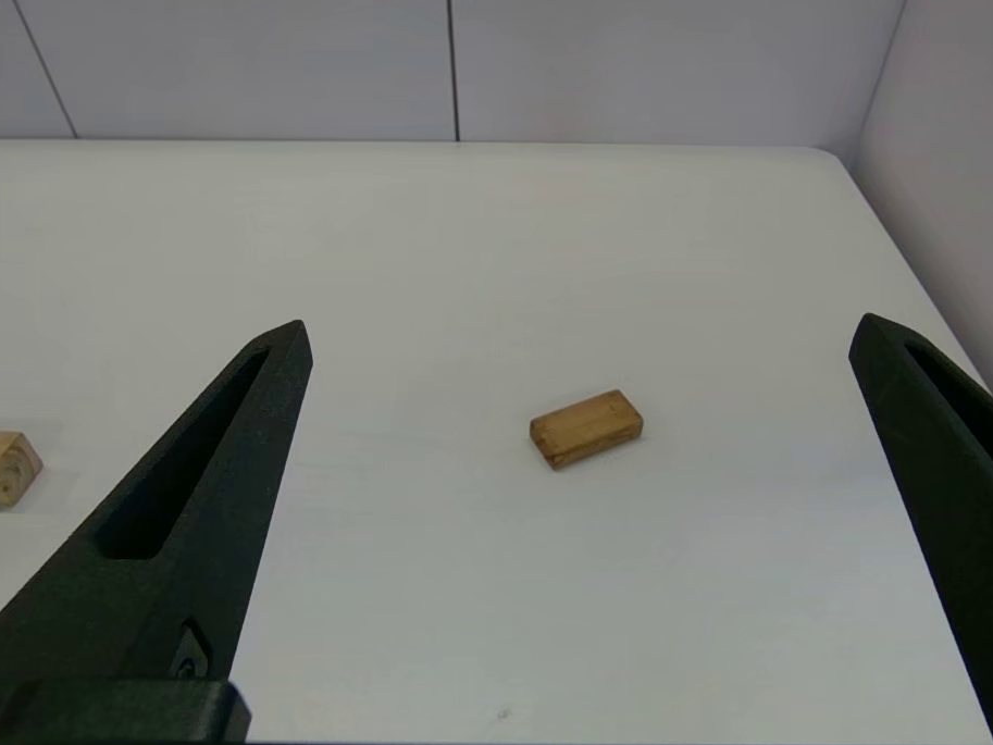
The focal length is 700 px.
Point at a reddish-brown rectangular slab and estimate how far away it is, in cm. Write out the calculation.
Pixel: (584, 426)
Edge pixels: (538, 448), (634, 408)
Apparent span = √((634 - 538)² + (448 - 408)²) = 104 px
Actual span ≈ 6.2 cm
Depth = focal length · actual span / apparent span = 700 · 6.2 / 104 = 41.7 cm
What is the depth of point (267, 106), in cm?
69.9
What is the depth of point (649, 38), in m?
0.643
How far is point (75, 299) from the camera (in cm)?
53.0
